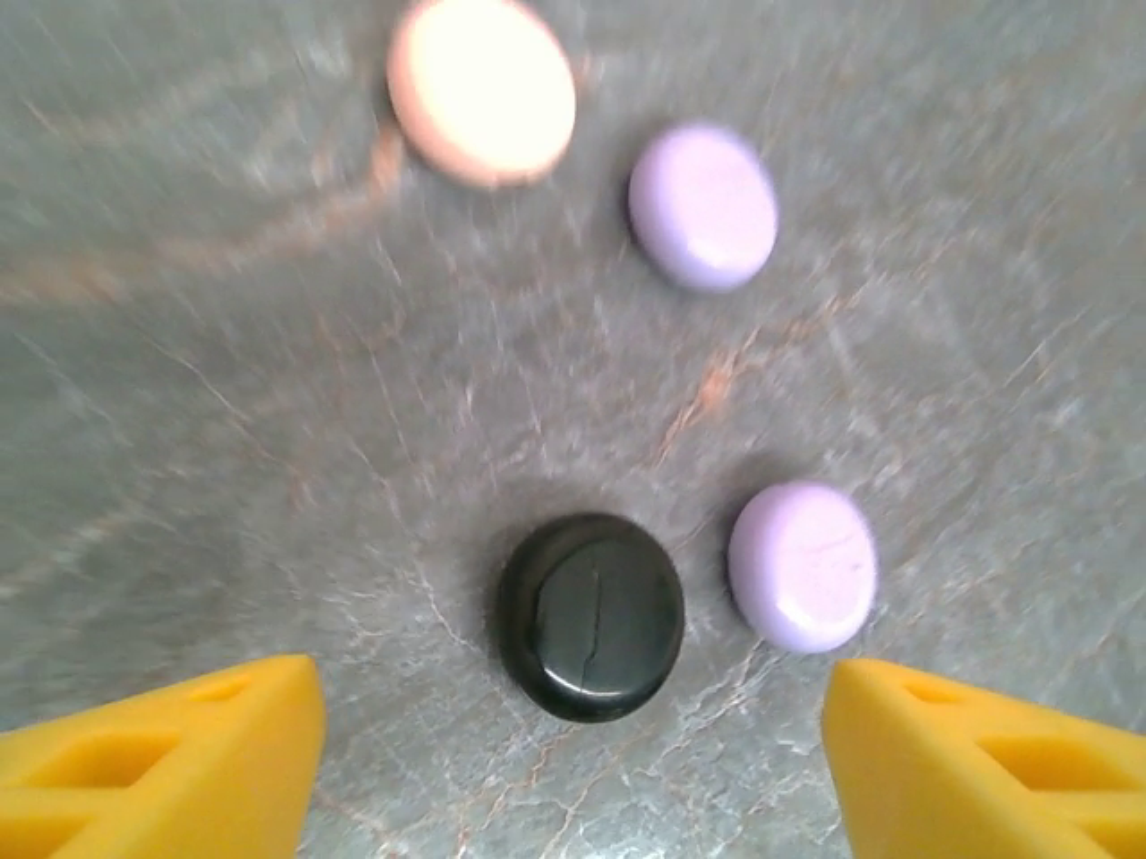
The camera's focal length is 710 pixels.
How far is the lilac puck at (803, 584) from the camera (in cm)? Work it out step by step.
Actual span ≈ 4.8 cm
Opposite edges: (803, 482), (803, 652)
Apparent span = 652 - 482 = 170 px
Depth = focal length · actual span / apparent span = 710 · 4.8 / 170 = 20.0 cm
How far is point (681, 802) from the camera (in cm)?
18.5
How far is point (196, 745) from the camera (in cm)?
6.6
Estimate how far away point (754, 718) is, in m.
0.202
